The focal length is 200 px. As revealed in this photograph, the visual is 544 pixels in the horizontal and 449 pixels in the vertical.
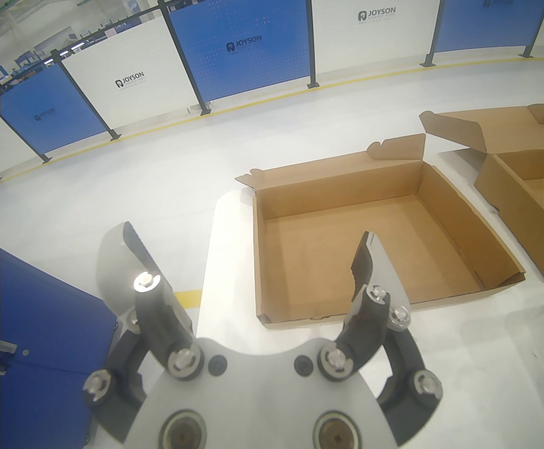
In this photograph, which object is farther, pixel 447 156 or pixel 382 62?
pixel 382 62

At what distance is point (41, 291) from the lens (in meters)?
0.755

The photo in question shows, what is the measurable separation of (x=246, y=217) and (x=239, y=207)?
39 mm

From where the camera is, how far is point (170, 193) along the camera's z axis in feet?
5.984

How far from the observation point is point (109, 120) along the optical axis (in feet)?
9.570

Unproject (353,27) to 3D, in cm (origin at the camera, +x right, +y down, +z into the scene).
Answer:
(104.7, -227.6, 219.0)

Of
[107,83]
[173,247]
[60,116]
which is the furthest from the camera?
[60,116]

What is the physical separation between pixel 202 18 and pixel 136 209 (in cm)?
217.5

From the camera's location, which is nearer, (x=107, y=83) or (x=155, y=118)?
(x=107, y=83)

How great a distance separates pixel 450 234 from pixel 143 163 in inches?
107.29

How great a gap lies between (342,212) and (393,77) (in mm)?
3191

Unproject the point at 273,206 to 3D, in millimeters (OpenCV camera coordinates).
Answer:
(20, -35, 402)

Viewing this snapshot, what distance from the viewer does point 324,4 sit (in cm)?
201.4

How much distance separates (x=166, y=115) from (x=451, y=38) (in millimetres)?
3936

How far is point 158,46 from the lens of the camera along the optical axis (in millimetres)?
2253

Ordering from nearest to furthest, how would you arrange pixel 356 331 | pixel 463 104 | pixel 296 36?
pixel 356 331 → pixel 463 104 → pixel 296 36

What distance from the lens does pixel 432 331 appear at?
0.246 m

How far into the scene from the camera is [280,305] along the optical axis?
303 millimetres

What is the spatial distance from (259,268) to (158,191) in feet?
6.276

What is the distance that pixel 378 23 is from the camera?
2.148 meters

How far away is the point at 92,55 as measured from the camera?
223.1cm

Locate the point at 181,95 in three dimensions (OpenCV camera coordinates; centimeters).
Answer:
(-113.2, -177.7, 273.8)

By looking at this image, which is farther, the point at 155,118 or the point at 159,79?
the point at 155,118
